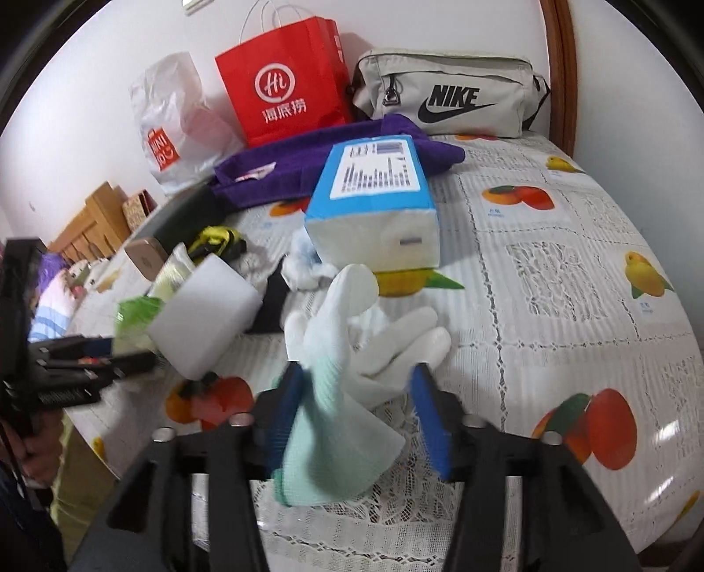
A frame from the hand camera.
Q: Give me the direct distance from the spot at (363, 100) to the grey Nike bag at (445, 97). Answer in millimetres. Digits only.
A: 157
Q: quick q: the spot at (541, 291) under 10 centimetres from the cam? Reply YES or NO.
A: NO.
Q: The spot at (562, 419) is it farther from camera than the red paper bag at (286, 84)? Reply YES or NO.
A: NO.
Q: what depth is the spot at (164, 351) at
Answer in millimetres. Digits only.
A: 153
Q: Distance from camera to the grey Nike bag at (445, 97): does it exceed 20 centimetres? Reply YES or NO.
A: YES.
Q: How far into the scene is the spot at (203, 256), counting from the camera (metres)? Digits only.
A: 0.246
